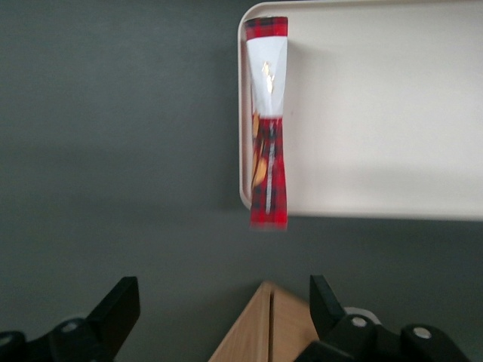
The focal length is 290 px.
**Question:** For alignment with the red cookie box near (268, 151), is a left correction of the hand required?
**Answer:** no

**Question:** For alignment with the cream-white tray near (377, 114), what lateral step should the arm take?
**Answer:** 18.8 cm right

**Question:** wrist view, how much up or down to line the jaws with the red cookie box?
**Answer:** 6.3 cm up

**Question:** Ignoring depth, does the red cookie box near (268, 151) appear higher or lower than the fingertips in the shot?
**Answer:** higher

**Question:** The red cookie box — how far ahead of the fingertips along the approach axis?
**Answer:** 14.2 cm

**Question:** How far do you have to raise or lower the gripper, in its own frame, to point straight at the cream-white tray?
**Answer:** 10.7 cm up

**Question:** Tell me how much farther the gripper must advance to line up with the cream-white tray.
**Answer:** 23.5 cm

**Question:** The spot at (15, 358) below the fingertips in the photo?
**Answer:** yes

